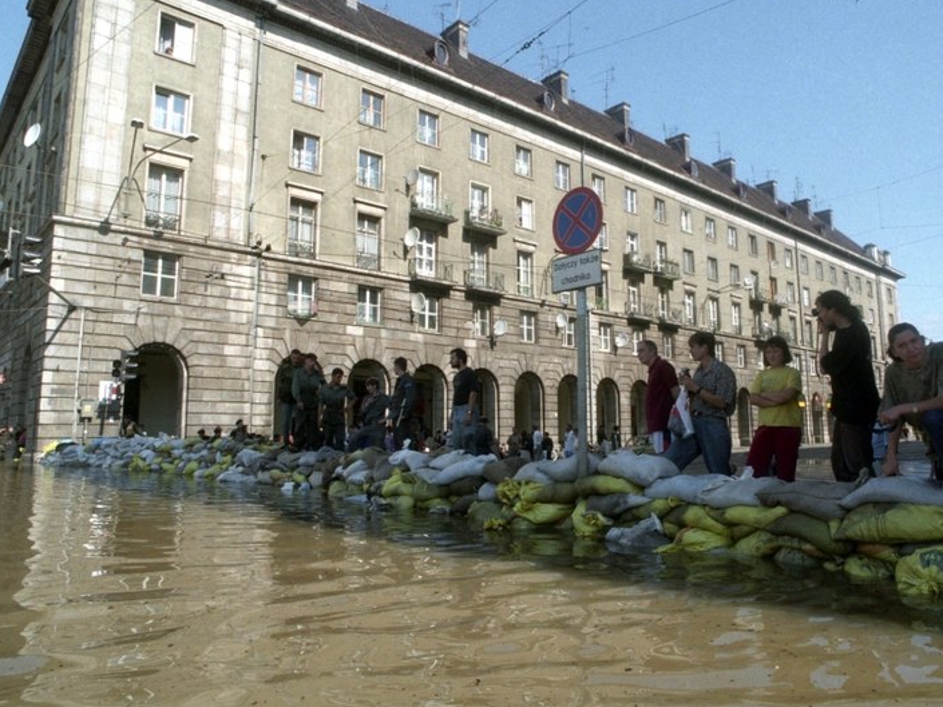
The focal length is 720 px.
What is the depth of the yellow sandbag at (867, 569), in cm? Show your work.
Endpoints: (842, 565), (893, 573)
Physical size: about 29.3 cm
Apparent size = sqrt((893 - 842)^2 + (573 - 565)^2) = 52 px
Distance from the camera = focal length * physical size / apparent size = 720 * 29.3 / 52 = 405.7 cm
